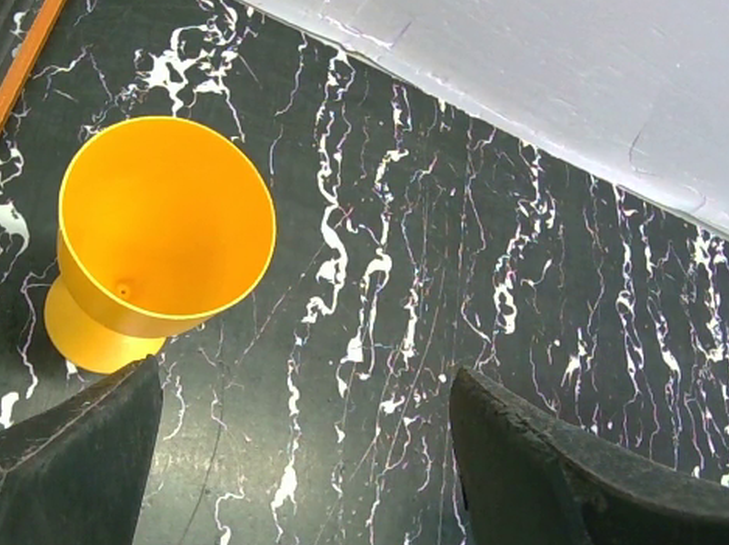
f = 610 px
Which has the lower depth value, point (125, 152) or point (709, 101)? Point (125, 152)
Which has the lower depth value, point (90, 44) or point (90, 187)? Point (90, 187)
Which has the lower depth value, point (139, 140) or point (596, 44)? Point (139, 140)
Find the depth of point (491, 190). I need it in mm. No need to be exact. 571 mm
Checking: how far is point (125, 152) from point (596, 44) in mm? No need to be exact. 430 mm
